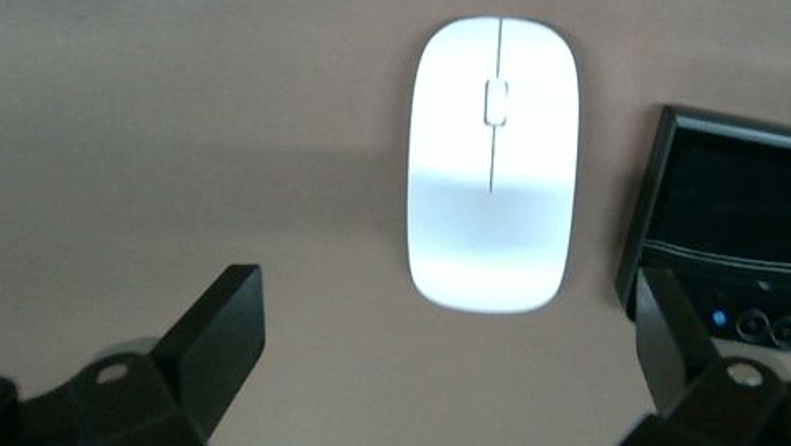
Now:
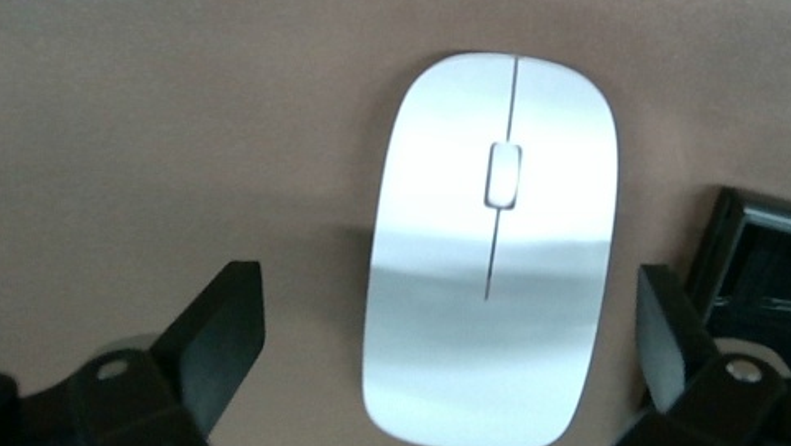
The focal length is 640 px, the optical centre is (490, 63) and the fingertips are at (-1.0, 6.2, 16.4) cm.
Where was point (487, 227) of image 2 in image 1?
[487, 141]
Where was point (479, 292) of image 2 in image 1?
[485, 190]
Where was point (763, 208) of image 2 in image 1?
[691, 116]
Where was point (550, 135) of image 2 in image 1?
[529, 74]
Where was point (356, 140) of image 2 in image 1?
[389, 90]
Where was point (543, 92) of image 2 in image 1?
[522, 43]
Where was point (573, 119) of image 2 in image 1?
[545, 61]
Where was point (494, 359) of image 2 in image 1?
[501, 237]
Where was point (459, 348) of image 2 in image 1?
[476, 230]
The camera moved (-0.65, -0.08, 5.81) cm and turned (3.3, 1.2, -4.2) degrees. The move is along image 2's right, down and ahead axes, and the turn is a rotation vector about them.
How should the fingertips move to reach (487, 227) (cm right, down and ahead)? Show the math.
In image 1: (487, 141)
Lens distortion: small
With the camera's turn undone = (487, 141) rotated by (-3.3, -1.2, 4.2) degrees = (466, 178)
Disparity in y = 178 - 227 = -49 px
Pixels from centre = 178 - 63 = 115 px
Depth = (focal length * move down - pixels from centre * move ahead) / disparity = (640 * (-0.08) - 115 * 5.81) / (-49) = (-51.2 - 668.15) / (-49) = -719.35 / (-49) = 14.7 cm
Right of the camera = (x - centre x) * depth / focal length = (487 - 490) * 14.7 / 640 = -0.1 cm
Down from the camera = (y - centre y) * depth / focal length = (227 - 63) * 14.7 / 640 = 3.8 cm
From the fingertips = (right, down, depth) - fingertips = (-0.1, 3.8, 14.7) - (-1.0, 6.2, 16.4) = (0.9, -2.4, -1.7) cm
Between the fingers? no
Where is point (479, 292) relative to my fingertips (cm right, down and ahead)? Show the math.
In image 1: (485, 190)
Lens distortion: small
With the camera's turn undone = (485, 190) rotated by (-3.3, -1.2, 4.2) degrees = (461, 228)
Disparity in y = 228 - 292 = -64 px
Pixels from centre = 228 - 63 = 165 px
Depth = (focal length * move down - pixels from centre * move ahead) / disparity = (640 * (-0.08) - 165 * 5.81) / (-64) = (-51.2 - 958.65) / (-64) = -1009.85 / (-64) = 15.8 cm
Right of the camera = (x - centre x) * depth / focal length = (479 - 490) * 15.8 / 640 = -0.3 cm
Down from the camera = (y - centre y) * depth / focal length = (292 - 63) * 15.8 / 640 = 5.7 cm
From the fingertips = (right, down, depth) - fingertips = (-0.3, 5.7, 15.8) - (-1.0, 6.2, 16.4) = (0.7, -0.5, -0.6) cm
Between the fingers? yes
